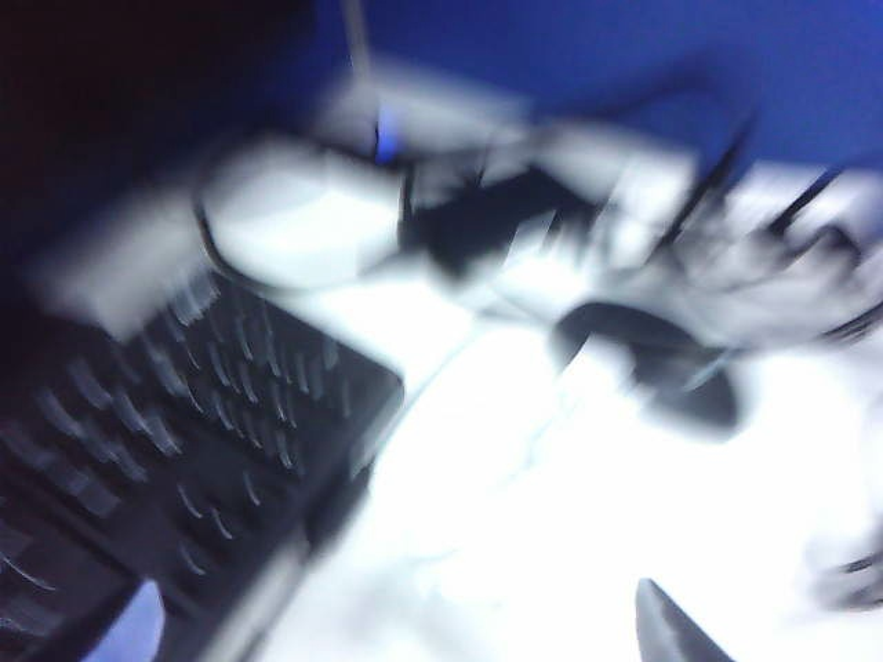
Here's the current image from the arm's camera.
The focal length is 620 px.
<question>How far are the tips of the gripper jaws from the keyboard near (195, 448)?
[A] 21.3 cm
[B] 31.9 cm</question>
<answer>A</answer>
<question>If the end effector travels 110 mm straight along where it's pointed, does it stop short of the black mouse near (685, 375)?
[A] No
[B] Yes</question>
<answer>B</answer>
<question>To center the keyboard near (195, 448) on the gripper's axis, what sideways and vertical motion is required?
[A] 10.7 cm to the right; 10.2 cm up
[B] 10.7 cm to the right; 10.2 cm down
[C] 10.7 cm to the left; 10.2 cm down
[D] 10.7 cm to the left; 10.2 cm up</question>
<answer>C</answer>
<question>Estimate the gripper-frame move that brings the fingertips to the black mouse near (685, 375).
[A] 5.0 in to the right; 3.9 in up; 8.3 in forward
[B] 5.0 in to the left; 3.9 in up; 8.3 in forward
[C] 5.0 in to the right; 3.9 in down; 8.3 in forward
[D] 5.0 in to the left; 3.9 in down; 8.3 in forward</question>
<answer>C</answer>
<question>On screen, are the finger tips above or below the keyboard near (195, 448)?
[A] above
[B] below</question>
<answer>B</answer>
